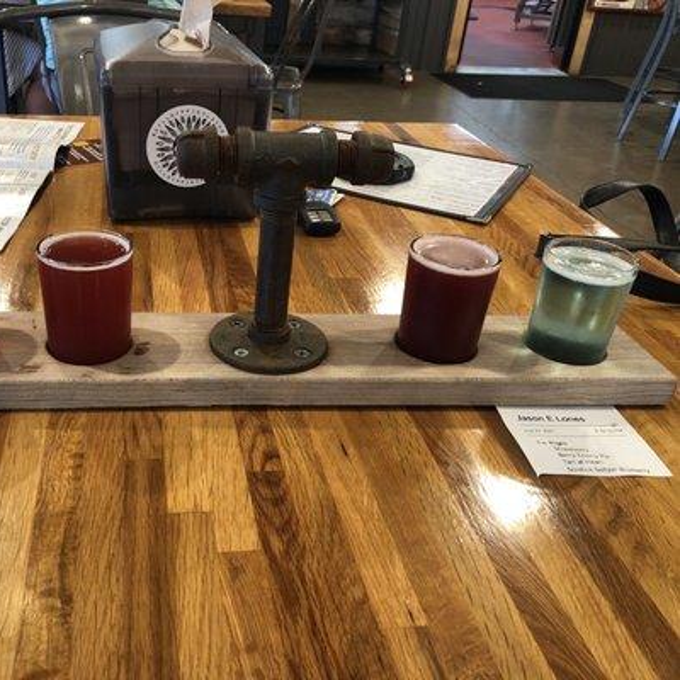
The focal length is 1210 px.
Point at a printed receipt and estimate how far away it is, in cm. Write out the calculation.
Pixel: (582, 442)
Edge pixels: (504, 422), (667, 466)
Size in pixels = √((667 - 504)² + (466 - 422)²) = 169 px
True size ≈ 10.9 cm
Depth = focal length × true size / size in pixels = 1210 × 10.9 / 169 = 78.0 cm
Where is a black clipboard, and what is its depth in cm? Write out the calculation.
Pixel: (470, 218)
Edge pixels: (298, 131), (512, 194)
Size in pixels = √((512 - 298)² + (194 - 131)²) = 223 px
True size ≈ 21.0 cm
Depth = focal length × true size / size in pixels = 1210 × 21.0 / 223 = 113.9 cm
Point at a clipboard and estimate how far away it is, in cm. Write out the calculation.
Pixel: (430, 191)
Edge pixels: (300, 131), (515, 191)
Size in pixels = √((515 - 300)² + (191 - 131)²) = 223 px
True size ≈ 21.2 cm
Depth = focal length × true size / size in pixels = 1210 × 21.2 / 223 = 115.0 cm
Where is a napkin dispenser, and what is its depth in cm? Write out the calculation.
Pixel: (169, 109)
Edge pixels: (164, 216), (174, 24)
Size in pixels = √((174 - 164)² + (216 - 24)²) = 192 px
True size ≈ 16.1 cm
Depth = focal length × true size / size in pixels = 1210 × 16.1 / 192 = 101.5 cm
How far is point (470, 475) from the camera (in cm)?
74.6
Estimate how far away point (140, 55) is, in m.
0.99
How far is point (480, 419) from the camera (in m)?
0.79
